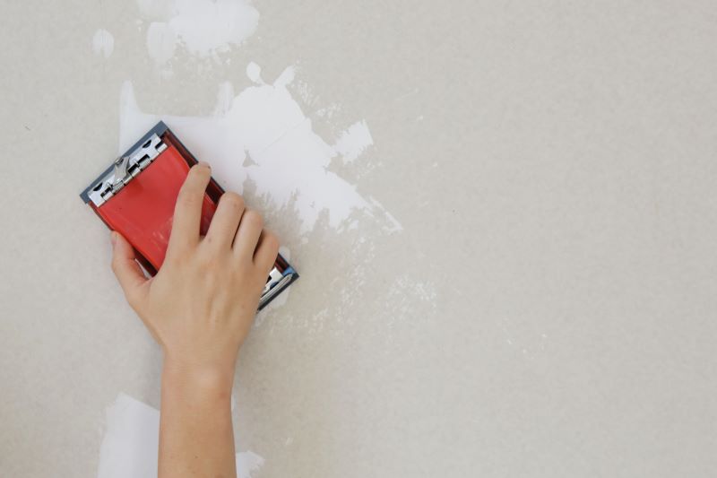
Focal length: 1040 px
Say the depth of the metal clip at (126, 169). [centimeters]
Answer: 80.4
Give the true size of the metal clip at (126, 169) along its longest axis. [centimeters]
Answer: 7.2
